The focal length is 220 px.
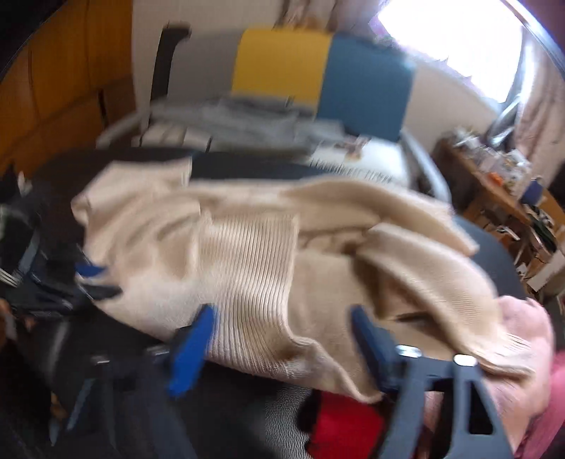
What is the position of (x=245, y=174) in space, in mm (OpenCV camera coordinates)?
(-66, -132, 374)

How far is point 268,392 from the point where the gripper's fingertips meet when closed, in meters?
0.11

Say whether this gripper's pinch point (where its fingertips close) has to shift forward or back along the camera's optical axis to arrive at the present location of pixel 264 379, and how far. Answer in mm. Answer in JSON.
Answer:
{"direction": "forward", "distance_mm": 49}

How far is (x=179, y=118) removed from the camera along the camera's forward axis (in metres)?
0.67

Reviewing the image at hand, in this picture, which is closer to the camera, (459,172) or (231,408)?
(231,408)

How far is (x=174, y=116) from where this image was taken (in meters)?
0.68

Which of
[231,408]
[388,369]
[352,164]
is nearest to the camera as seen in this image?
[388,369]

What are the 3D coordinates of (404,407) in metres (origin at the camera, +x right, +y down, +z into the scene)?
(0.035, 0.046, 0.042)

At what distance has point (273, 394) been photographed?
0.559 feet

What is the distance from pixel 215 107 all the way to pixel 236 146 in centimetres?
24.3

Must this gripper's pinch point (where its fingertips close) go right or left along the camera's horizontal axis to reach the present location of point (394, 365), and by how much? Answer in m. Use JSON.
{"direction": "right", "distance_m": 0.040}

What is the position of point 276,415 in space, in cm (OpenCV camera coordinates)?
(-0.5, 15.6, 15.7)

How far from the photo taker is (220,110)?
0.67m

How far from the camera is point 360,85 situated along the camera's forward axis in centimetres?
63.9

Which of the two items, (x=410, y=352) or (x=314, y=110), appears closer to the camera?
(x=410, y=352)

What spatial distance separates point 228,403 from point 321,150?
2.225 ft

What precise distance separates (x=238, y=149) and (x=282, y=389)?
2.154 ft

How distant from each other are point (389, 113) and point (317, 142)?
15.47 inches

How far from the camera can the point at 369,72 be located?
59.8cm

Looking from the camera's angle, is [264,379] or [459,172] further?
[459,172]

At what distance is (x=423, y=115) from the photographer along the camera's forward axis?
83.4cm

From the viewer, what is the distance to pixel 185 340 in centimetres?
7.4

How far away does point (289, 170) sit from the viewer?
396 millimetres

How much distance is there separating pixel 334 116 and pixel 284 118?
20.8cm

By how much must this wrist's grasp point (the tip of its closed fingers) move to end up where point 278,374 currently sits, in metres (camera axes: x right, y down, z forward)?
(-0.003, 0.055, 0.008)

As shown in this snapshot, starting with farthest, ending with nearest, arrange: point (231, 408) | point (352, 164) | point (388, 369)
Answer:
1. point (352, 164)
2. point (231, 408)
3. point (388, 369)

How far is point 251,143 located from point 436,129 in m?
1.05
